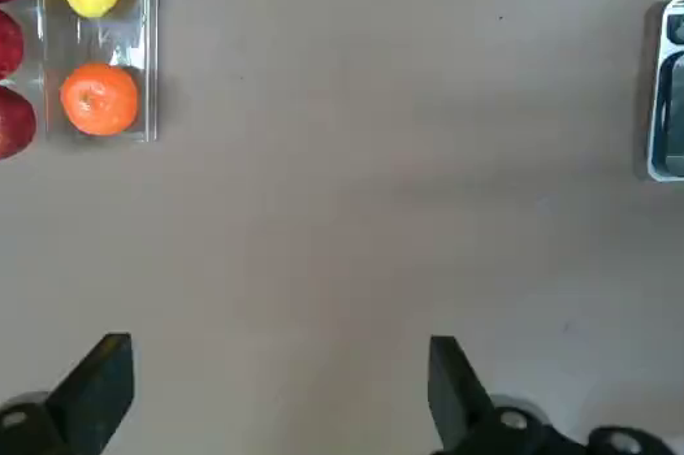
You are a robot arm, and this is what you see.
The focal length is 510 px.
> I need the width of the orange fruit near (x=98, y=95). Report lengths in inches.
2.8 inches.
> i need the depth for the orange fruit near (x=98, y=95)
Report lengths in inches.
19.4 inches.
